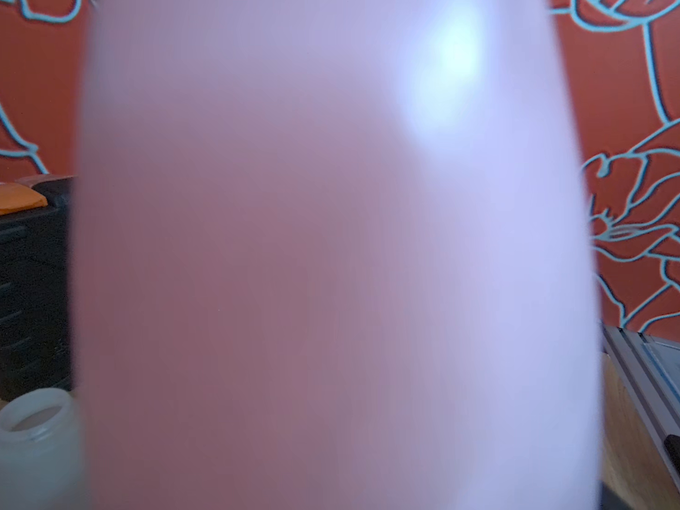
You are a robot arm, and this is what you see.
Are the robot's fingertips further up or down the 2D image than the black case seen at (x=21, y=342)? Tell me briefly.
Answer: In the 2D image, the robot's fingertips appear further down.
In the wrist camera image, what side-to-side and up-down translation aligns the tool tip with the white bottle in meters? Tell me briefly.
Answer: That's 0.154 metres to the left and 0.065 metres down.
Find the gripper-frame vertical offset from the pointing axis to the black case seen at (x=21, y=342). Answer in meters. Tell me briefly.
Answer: Move the gripper 0.081 metres down.
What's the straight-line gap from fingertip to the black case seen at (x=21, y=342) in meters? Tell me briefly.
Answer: Estimated at 0.337 metres.
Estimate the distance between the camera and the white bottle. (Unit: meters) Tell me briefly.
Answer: Somewhere near 0.141 metres.
